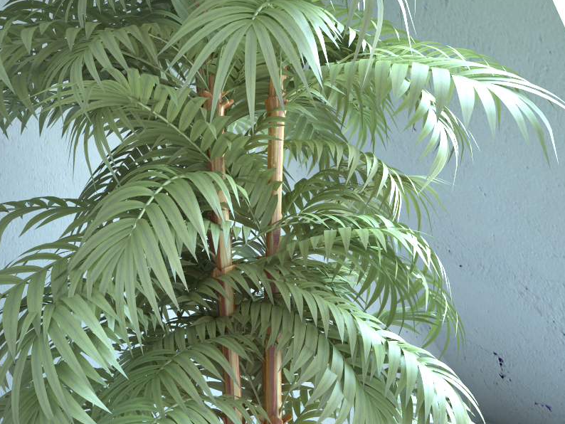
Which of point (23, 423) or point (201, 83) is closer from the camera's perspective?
point (23, 423)

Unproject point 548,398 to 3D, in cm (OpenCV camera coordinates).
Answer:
(102, 71, 245)

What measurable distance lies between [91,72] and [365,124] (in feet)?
2.30

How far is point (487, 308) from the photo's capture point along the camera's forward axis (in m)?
2.32

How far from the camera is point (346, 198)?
3.69 feet

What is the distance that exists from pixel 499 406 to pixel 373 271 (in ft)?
6.59

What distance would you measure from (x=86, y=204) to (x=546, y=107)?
3.88ft

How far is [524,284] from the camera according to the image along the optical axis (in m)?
2.09

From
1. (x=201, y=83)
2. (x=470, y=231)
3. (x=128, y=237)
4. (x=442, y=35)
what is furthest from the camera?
(x=470, y=231)

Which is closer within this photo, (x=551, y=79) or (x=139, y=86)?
(x=139, y=86)

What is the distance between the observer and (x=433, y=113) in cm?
78

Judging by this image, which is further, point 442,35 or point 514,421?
point 514,421

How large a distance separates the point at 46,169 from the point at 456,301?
1.55 metres

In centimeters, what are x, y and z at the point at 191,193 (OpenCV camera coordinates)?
(-11, -2, 76)

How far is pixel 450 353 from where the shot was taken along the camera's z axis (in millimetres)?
2719

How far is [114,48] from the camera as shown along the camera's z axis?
27.6 inches

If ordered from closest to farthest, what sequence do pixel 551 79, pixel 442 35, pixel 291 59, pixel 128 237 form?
pixel 291 59, pixel 128 237, pixel 551 79, pixel 442 35

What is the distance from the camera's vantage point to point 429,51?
1707 mm

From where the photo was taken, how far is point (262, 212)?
97 centimetres

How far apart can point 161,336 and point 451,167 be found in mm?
1246

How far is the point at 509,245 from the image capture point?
2.02 metres

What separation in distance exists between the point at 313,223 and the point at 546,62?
2.81 feet

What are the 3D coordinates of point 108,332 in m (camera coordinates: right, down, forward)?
(-0.20, 0.14, 0.73)
